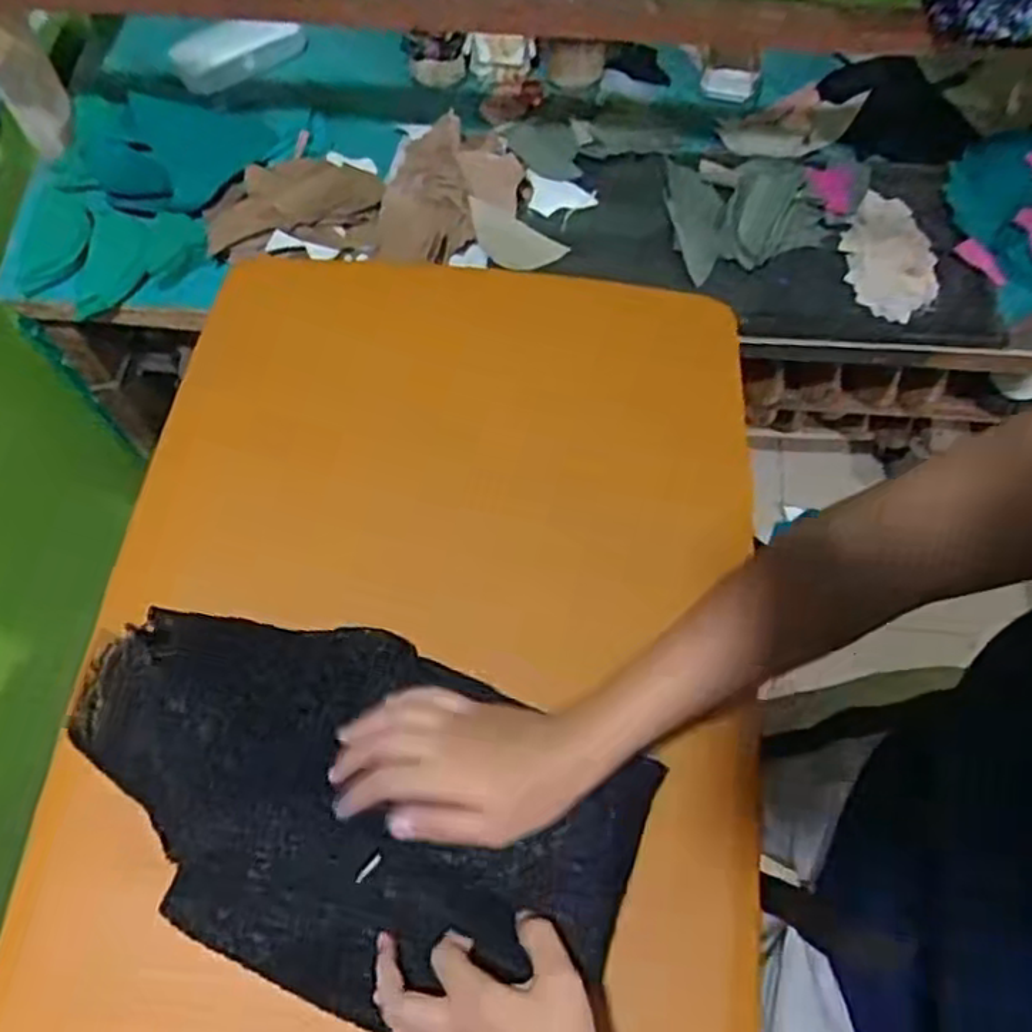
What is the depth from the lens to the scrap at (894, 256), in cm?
91.9
